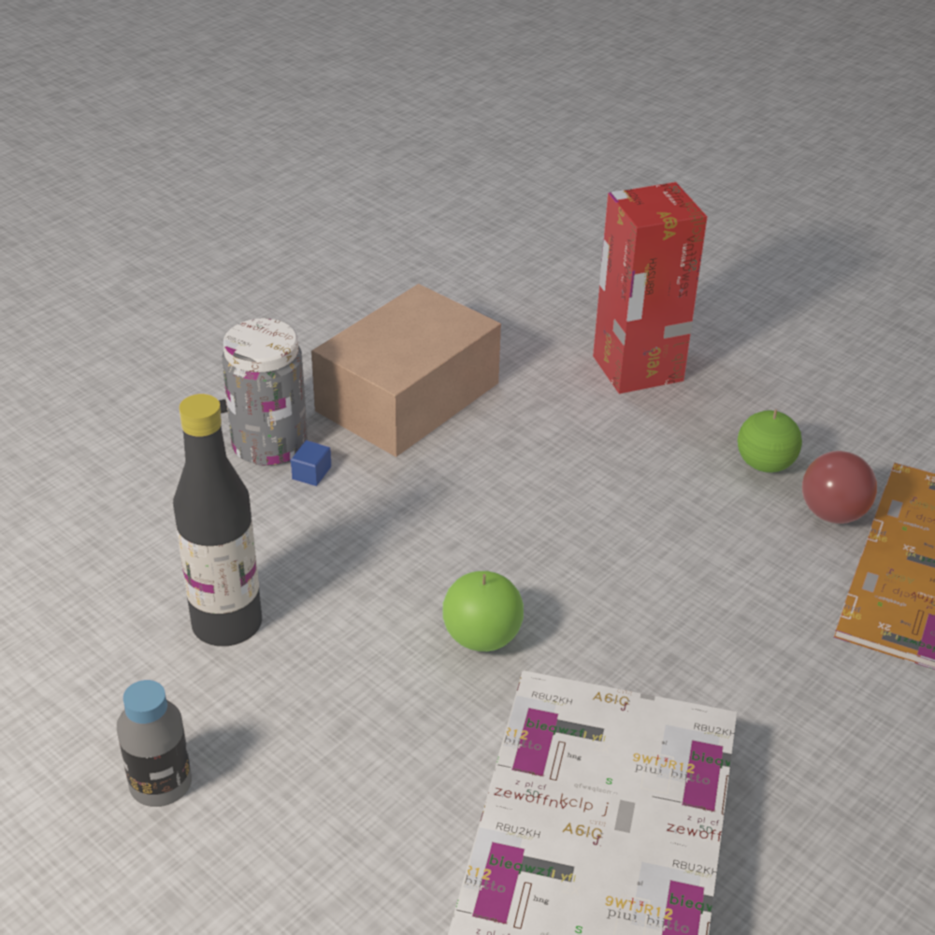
Input: distance from camera to the block @ column 310, row 463, in m?
Output: ~1.35 meters.
Input: distance from camera to the spot at column 452, row 417, in m?
Output: ~1.45 meters.
Input: distance from camera to the bottle @ column 153, row 745, in m?
Output: ~1.04 meters.
